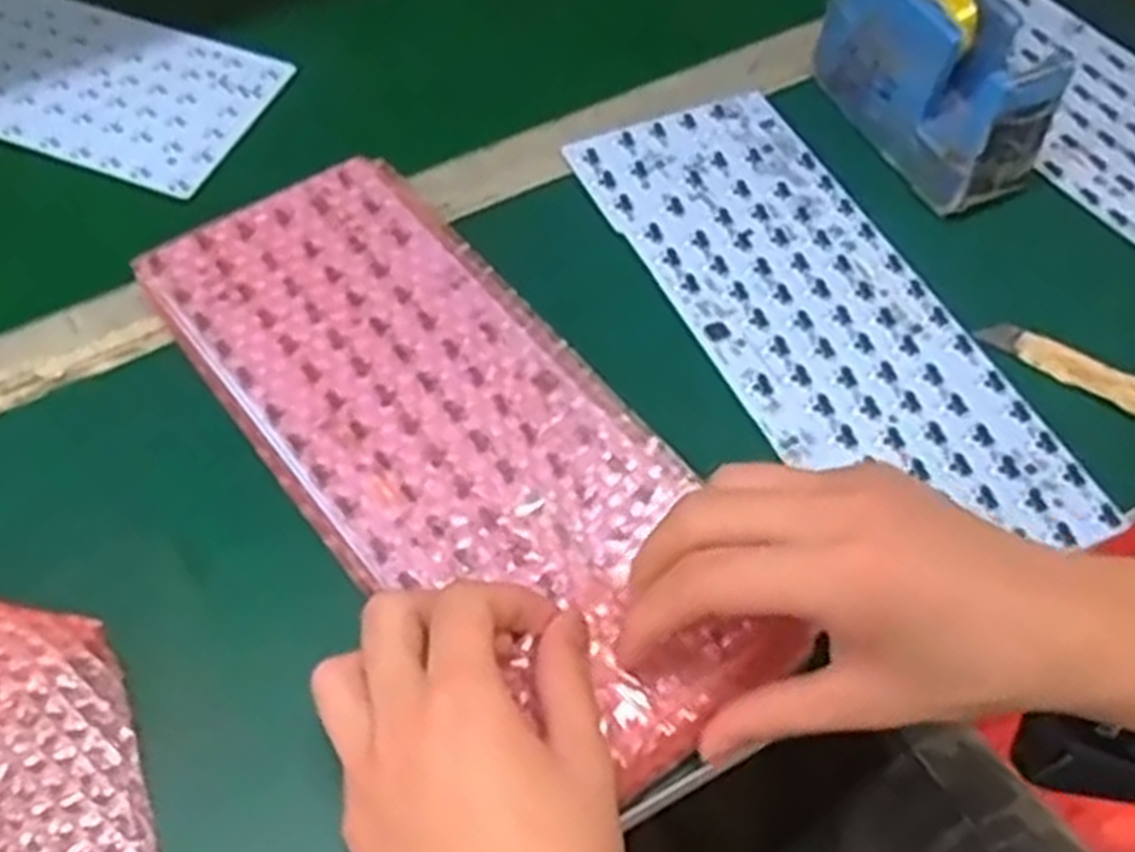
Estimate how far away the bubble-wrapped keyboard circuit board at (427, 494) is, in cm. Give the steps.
Opposite edges: (187, 233), (688, 756)
Real size ~ 30.9 cm
Size in pixels = sqrt((688 - 187)**2 + (756 - 233)**2) = 724 px
Focal length ~ 1100 px
Distance from the camera = focal length * real size / size in pixels = 1100 * 30.9 / 724 = 46.9 cm
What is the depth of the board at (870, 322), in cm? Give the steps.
Opposite edges: (683, 110), (1050, 544)
Real size ~ 27.6 cm
Size in pixels = sqrt((1050 - 683)**2 + (544 - 110)**2) = 568 px
Distance from the camera = focal length * real size / size in pixels = 1100 * 27.6 / 568 = 53.5 cm
